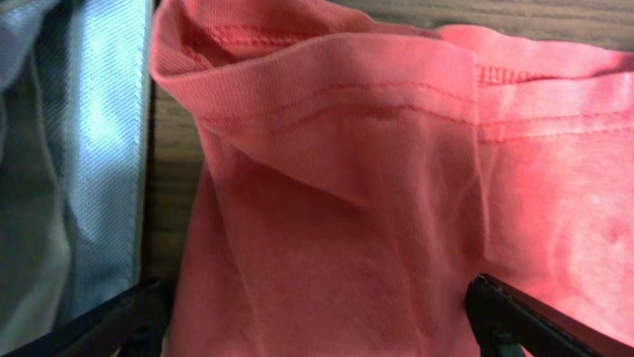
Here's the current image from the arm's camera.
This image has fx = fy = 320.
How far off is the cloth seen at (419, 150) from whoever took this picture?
That's 9.9 cm.
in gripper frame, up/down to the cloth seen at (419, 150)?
Approximately 3.7 cm up.
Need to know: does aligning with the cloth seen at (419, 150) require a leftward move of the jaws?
nope
